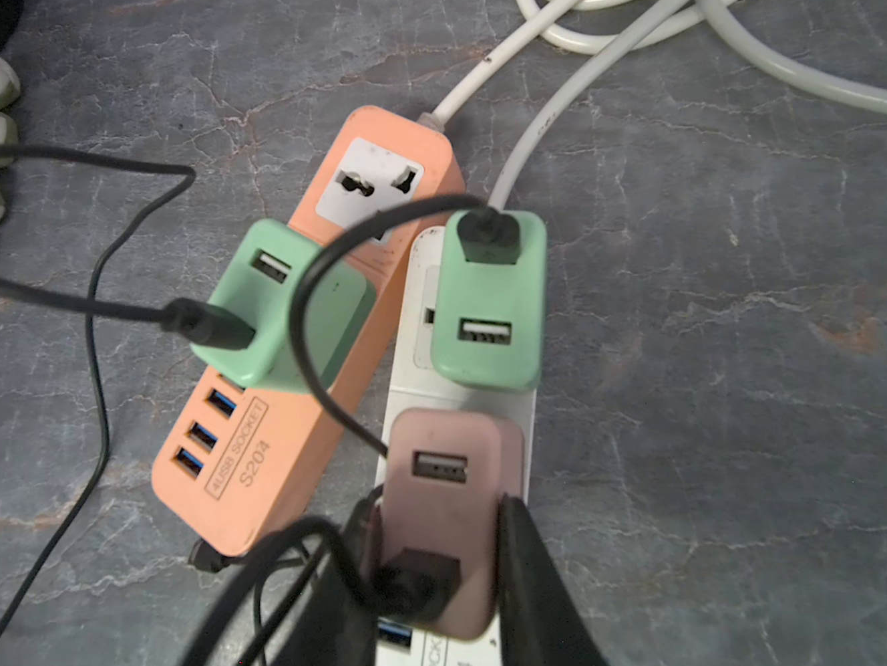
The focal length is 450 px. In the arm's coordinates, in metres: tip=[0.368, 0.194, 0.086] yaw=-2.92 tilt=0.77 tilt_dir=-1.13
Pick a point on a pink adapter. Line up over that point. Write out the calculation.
Pink adapter: at (444, 487)
Spot straight below the gripper: (435, 530)
Error right in the picture ~ 0.003 m
Error up in the picture ~ 0.010 m
Picture right, in the arm's axes = (cos(yaw), sin(yaw)) = (cos(-2.92), sin(-2.92)) = (-0.976, -0.220)
Picture up, in the arm's axes = (-sin(yaw), cos(yaw)) = (0.220, -0.976)
Move = error right * picture right + error up * picture up = 0.003 * (-0.976, -0.220) + 0.010 * (0.220, -0.976) = (-0.001, -0.010) m
Target = tip + move = (0.368, 0.194) + (-0.001, -0.010) = (0.367, 0.184) m
Distance to move = sqrt((-0.001)**2 + (-0.010)**2) = 0.010 m
Already lined up (within 0.02 m)? 0.010 < 0.02, so yes
